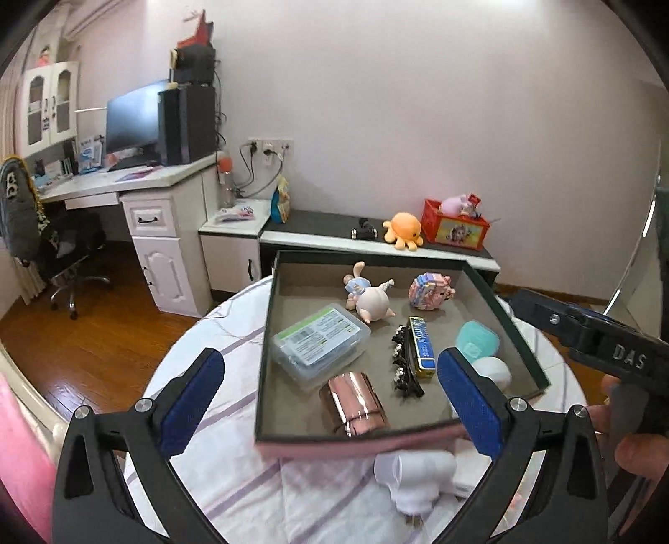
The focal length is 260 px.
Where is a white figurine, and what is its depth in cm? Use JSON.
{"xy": [496, 370], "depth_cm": 18.0}
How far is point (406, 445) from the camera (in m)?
0.170
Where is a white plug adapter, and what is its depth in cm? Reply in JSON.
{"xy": [418, 473], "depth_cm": 13.3}
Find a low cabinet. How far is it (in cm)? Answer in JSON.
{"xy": [376, 245], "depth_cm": 112.7}
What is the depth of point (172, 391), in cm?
7.0
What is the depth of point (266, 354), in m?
0.213
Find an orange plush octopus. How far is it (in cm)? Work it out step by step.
Location: (404, 230)
Endpoints: (384, 234), (421, 230)
Size in the image = sqrt((421 - 384)^2 + (234 - 230)^2) = 37 px
Real size ≈ 17.3 cm
Depth = focal length * real size / size in the image = 260 * 17.3 / 37 = 121.6 cm
